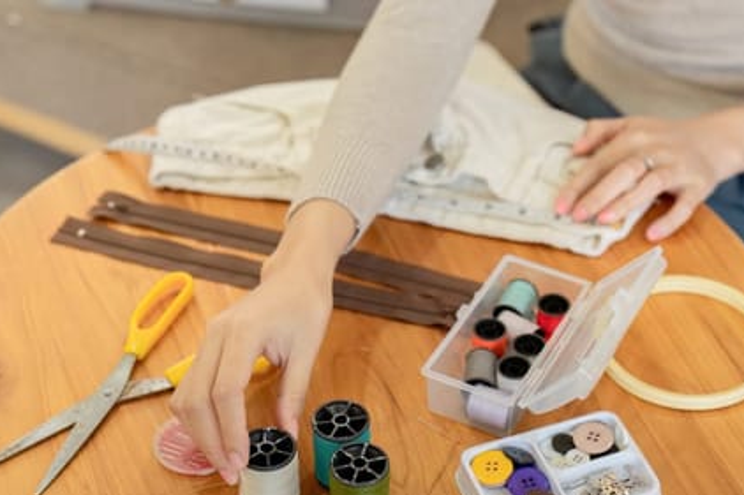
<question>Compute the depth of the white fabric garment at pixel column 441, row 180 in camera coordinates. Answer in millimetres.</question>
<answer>I'd estimate 1483 millimetres.</answer>
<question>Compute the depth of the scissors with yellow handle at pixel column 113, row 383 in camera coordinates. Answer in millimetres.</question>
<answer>I'd estimate 1295 millimetres.</answer>
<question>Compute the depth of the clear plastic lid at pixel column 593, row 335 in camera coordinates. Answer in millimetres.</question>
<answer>I'd estimate 1327 millimetres.</answer>
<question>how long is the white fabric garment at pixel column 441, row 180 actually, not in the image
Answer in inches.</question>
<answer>About 16.9 inches, I think.</answer>
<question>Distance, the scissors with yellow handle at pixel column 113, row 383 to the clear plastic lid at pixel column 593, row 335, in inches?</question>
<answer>The distance is about 13.3 inches.</answer>
